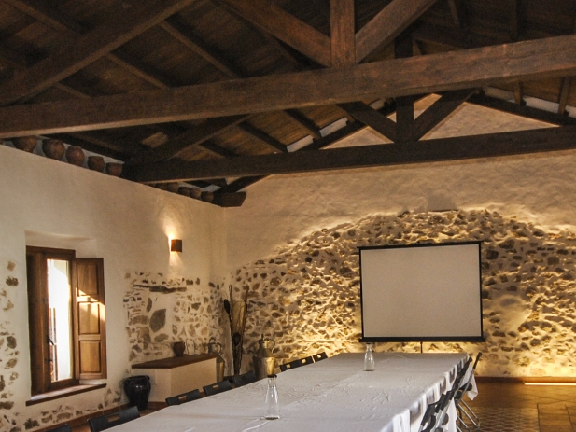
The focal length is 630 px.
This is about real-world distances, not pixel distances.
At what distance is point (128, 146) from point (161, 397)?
10.5 feet

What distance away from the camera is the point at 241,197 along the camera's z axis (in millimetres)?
10601

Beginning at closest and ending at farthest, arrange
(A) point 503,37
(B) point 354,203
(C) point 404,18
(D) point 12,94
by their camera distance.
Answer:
1. (C) point 404,18
2. (D) point 12,94
3. (A) point 503,37
4. (B) point 354,203

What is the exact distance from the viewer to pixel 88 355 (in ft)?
24.7

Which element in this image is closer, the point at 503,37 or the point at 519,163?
the point at 503,37

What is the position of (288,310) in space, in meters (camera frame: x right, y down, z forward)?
(0.03, 1.57, 10.17)

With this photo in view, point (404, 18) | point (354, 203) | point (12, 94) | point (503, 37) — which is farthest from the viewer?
point (354, 203)

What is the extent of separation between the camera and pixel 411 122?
26.5ft

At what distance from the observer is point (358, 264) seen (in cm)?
980

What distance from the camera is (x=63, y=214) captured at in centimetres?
703

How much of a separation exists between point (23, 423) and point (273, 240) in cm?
510

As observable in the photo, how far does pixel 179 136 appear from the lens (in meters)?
8.36

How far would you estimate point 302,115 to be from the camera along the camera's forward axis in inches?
360

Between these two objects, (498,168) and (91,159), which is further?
(498,168)

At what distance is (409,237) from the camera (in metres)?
9.60

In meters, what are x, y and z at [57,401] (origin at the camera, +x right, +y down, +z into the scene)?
(-2.40, 1.98, 6.59)

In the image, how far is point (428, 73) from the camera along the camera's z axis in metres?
4.72

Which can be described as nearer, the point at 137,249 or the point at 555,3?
the point at 555,3

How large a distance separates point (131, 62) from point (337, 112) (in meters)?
3.79

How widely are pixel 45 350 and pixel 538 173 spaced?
272 inches

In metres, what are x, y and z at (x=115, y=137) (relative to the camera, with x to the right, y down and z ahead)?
(-2.03, -0.88, 7.92)

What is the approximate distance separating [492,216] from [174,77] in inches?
194

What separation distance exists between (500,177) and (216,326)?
498 centimetres
